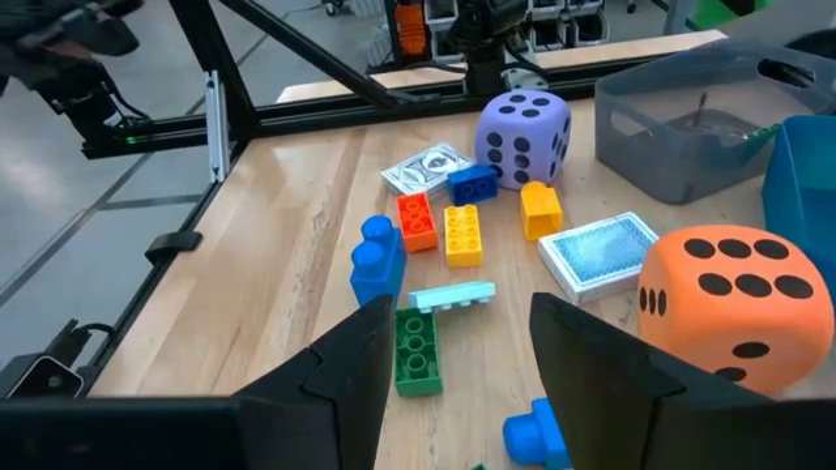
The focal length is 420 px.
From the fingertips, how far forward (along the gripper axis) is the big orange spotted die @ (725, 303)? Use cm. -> The big orange spotted die @ (725, 303) is 10.7 cm ahead.
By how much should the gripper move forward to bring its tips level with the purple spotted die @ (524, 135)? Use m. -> 0.317 m more.
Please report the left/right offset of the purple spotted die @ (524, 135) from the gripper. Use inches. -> 3.5 in to the right or so.
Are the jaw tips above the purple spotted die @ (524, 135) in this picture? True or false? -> False.
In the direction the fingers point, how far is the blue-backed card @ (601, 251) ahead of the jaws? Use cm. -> About 22.9 cm, forward only.
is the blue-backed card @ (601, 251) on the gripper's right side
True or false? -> True.
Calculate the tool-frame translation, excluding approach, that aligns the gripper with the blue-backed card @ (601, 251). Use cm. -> The sideways and vertical offset from the gripper's axis to the blue-backed card @ (601, 251) is 13.9 cm to the right and 7.8 cm down.
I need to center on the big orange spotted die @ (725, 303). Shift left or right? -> Pretty sure it's right.
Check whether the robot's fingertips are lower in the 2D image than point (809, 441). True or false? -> False.
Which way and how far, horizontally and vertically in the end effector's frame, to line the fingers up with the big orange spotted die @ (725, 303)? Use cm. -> To center the big orange spotted die @ (725, 303) on the tool axis, the gripper moves 15.6 cm to the right and 5.9 cm down.
